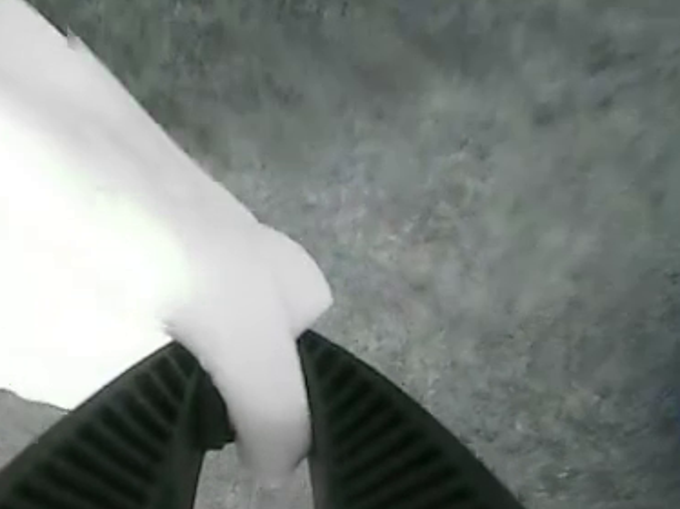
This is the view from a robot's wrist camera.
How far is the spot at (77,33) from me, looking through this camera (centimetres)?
23.8 centimetres from the camera.
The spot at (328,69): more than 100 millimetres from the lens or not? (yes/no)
yes
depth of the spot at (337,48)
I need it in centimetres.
Its depth is about 24.1 centimetres.
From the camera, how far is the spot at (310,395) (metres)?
Roughly 0.122 metres from the viewpoint.
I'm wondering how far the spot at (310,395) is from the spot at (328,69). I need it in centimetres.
About 14.2 centimetres apart.
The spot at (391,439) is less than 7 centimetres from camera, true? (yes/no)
no
